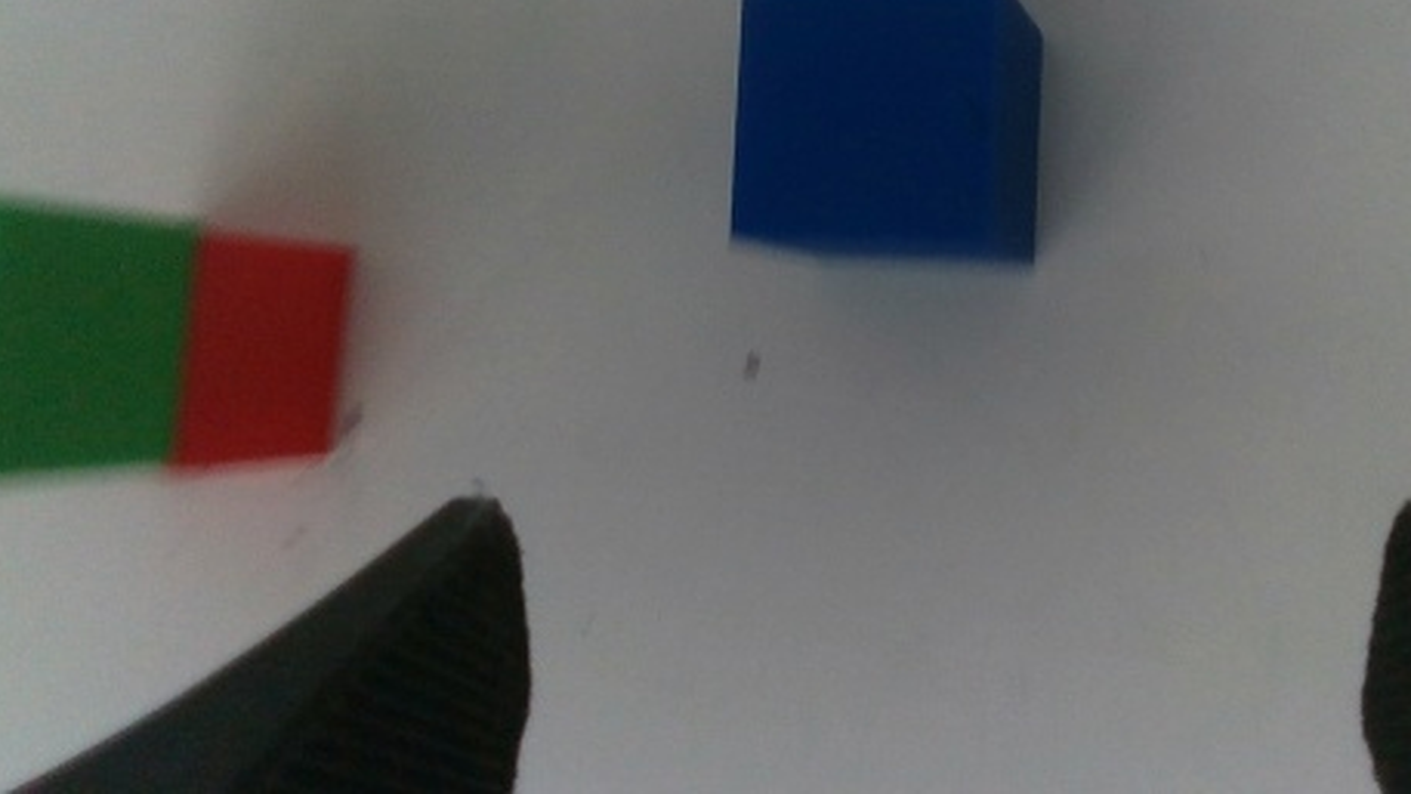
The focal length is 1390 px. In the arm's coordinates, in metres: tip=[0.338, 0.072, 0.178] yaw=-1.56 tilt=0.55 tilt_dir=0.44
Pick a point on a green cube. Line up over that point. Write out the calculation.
Green cube: at (38, 295)
Where the gripper would land: (1114, 522)
Gap right in the image ≈ -0.180 m
Gap up in the image ≈ 0.041 m
Image right, in the arm's axes = (cos(yaw), sin(yaw)) = (cos(-1.56), sin(-1.56)) = (0.011, -1.000)
Image up, in the arm's axes = (-sin(yaw), cos(yaw)) = (1.000, 0.011)
Move = gap right × image right + gap up × image up = -0.180 × (0.011, -1.000) + 0.041 × (1.000, 0.011) = (0.039, 0.180) m
Target = tip + move = (0.338, 0.072) + (0.039, 0.180) = (0.377, 0.252) m
Length of the move = √(0.039² + 0.180²) = 0.184 m
Already lined up (within 0.02 m)? 0.184 ≥ 0.02, so no
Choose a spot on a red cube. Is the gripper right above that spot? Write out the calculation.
Red cube: at (270, 285)
Where the gripper would land: (1114, 522)
Gap right in the image ≈ -0.179 m
Gap up in the image ≈ 0.050 m
Image right, in the arm's axes = (cos(yaw), sin(yaw)) = (cos(-1.56), sin(-1.56)) = (0.011, -1.000)
Image up, in the arm's axes = (-sin(yaw), cos(yaw)) = (1.000, 0.011)
Move = gap right × image right + gap up × image up = -0.179 × (0.011, -1.000) + 0.050 × (1.000, 0.011) = (0.048, 0.180) m
Target = tip + move = (0.338, 0.072) + (0.048, 0.180) = (0.386, 0.252) m
Length of the move = √(0.048² + 0.180²) = 0.186 m
Lined up (within 0.02 m)? 0.186 ≥ 0.02, so no
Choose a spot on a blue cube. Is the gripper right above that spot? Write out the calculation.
Blue cube: at (887, 57)
Where the gripper would land: (1114, 522)
Gap right in the image ≈ -0.033 m
Gap up in the image ≈ 0.085 m
Image right, in the arm's axes = (cos(yaw), sin(yaw)) = (cos(-1.56), sin(-1.56)) = (0.011, -1.000)
Image up, in the arm's axes = (-sin(yaw), cos(yaw)) = (1.000, 0.011)
Move = gap right × image right + gap up × image up = -0.033 × (0.011, -1.000) + 0.085 × (1.000, 0.011) = (0.085, 0.034) m
Target = tip + move = (0.338, 0.072) + (0.085, 0.034) = (0.423, 0.106) m
Length of the move = √(0.085² + 0.034²) = 0.092 m
Lined up (within 0.02 m)? 0.092 ≥ 0.02, so no
